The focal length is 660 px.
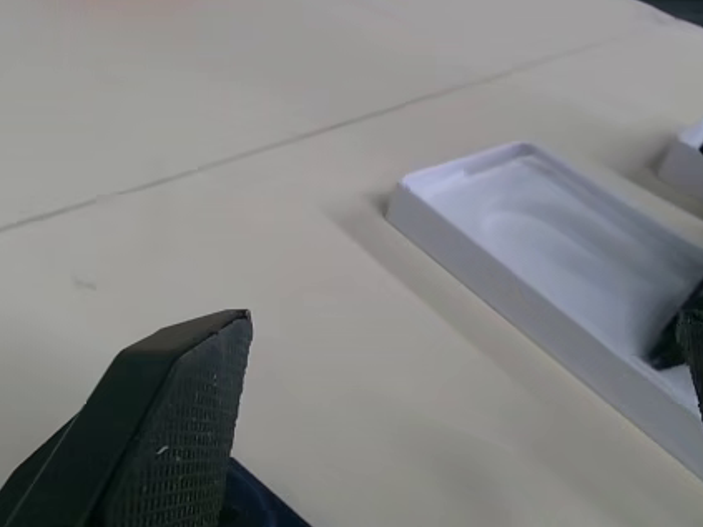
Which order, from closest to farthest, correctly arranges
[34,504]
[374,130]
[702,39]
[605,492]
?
1. [34,504]
2. [605,492]
3. [374,130]
4. [702,39]

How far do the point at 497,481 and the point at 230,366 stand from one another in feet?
0.397

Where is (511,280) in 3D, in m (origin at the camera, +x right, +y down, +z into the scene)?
(0.062, 0.006, 0.247)

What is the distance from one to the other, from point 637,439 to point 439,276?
95 millimetres

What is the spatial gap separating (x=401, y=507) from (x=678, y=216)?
0.245 m

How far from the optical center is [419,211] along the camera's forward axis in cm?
27.1

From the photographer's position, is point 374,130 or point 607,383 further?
point 374,130

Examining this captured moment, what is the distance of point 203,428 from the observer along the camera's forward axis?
0.270 ft

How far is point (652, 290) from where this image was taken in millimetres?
268

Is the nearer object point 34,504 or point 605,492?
point 34,504

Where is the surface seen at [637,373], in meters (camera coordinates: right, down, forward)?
(0.097, 0.037, 0.213)

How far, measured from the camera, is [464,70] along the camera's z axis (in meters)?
0.436

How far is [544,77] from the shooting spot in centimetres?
45.9

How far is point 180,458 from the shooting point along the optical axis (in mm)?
75

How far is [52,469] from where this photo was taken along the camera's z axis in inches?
2.48

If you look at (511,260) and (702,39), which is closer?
(511,260)

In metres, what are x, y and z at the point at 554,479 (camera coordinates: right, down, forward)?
(0.061, 0.065, 0.191)

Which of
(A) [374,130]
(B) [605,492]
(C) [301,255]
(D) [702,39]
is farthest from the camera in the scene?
(D) [702,39]

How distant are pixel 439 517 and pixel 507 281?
0.339ft

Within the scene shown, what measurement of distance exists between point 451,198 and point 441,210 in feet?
0.112

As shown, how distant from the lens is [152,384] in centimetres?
7.2

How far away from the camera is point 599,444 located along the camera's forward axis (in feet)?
0.672

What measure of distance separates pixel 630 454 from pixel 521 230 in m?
0.118
